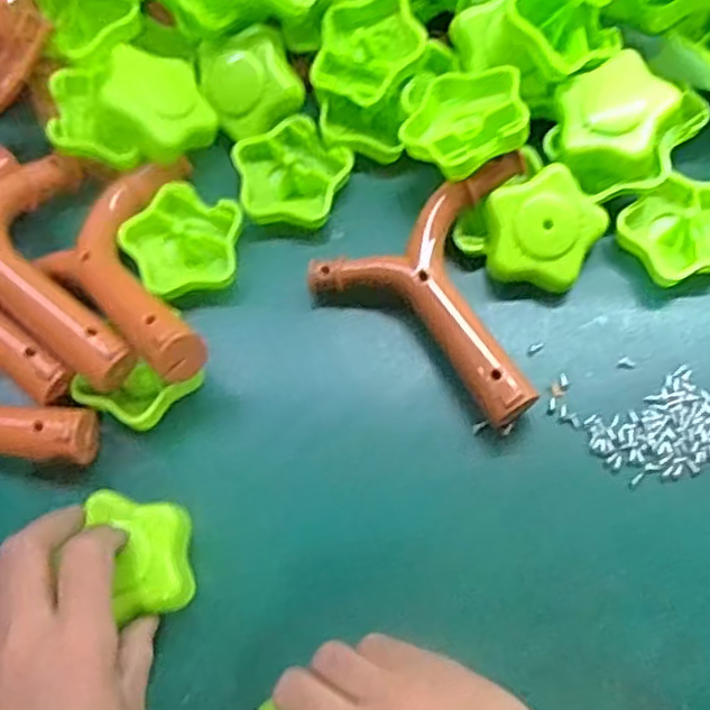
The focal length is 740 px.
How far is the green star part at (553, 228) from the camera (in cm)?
42.3
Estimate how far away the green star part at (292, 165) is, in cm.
44.6
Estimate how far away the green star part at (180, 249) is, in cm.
44.3
